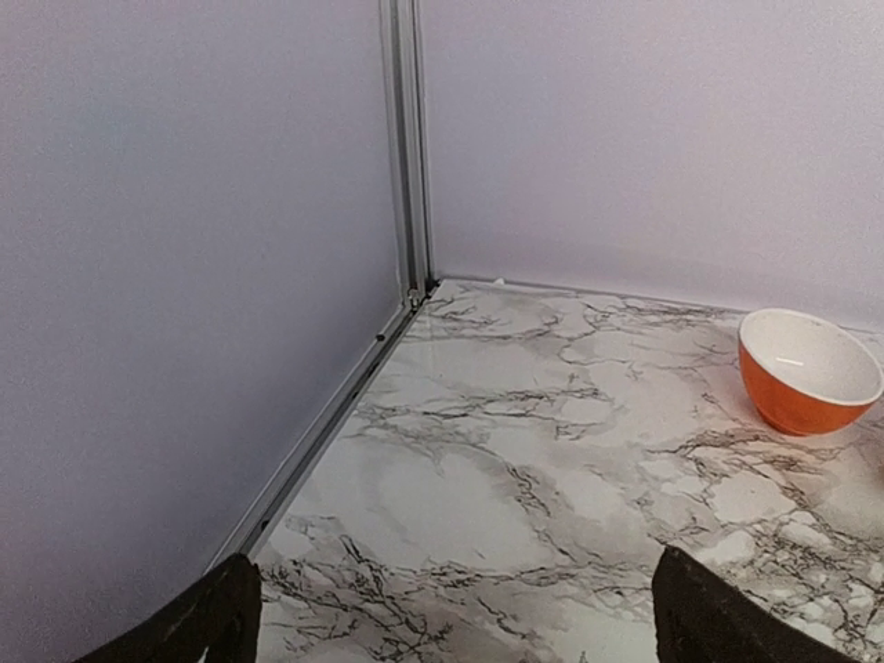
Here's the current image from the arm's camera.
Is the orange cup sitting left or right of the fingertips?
right
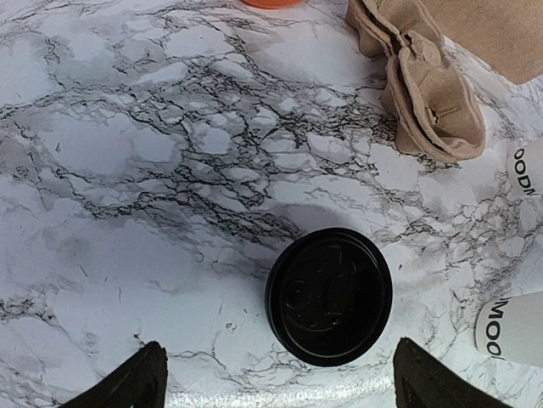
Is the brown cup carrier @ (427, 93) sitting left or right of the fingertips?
right
